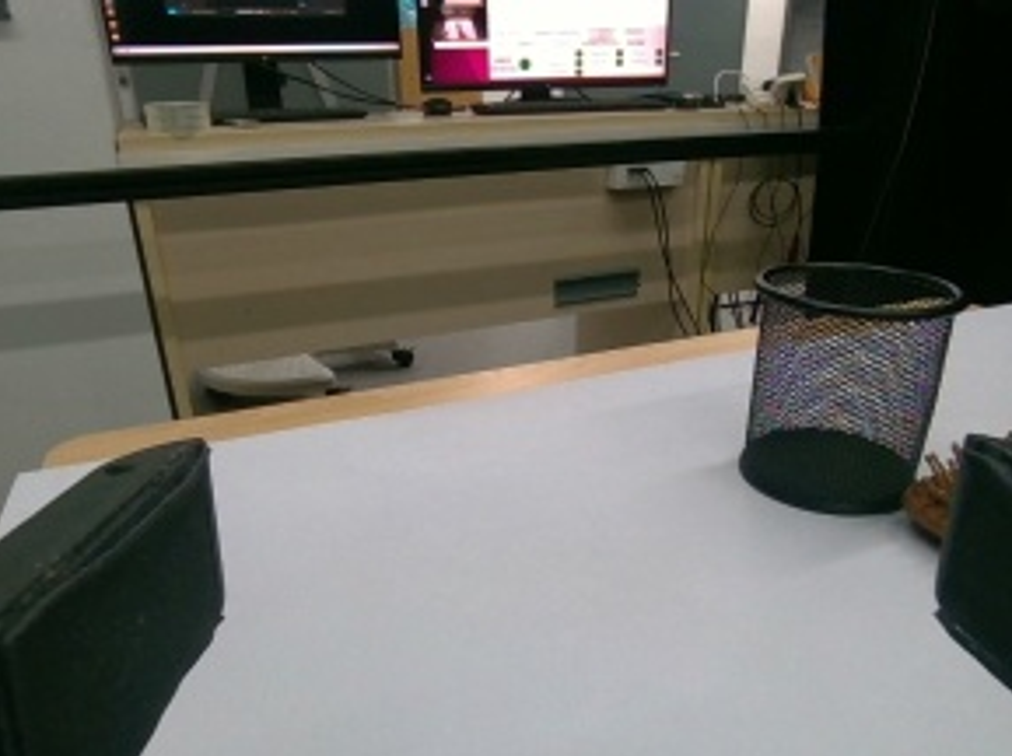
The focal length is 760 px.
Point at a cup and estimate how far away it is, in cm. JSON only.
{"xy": [856, 320], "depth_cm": 31.1}
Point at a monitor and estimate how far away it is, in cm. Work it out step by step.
Pixel: (534, 47)
Opposite edges: (421, 49), (667, 49)
Size in pixels = 667 - 421 = 246 px
True size ≈ 59.4 cm
Depth = focal length × true size / size in pixels = 760 × 59.4 / 246 = 183.5 cm
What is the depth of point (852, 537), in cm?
33.3
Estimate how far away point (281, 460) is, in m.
0.419
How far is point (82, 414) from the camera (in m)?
1.358
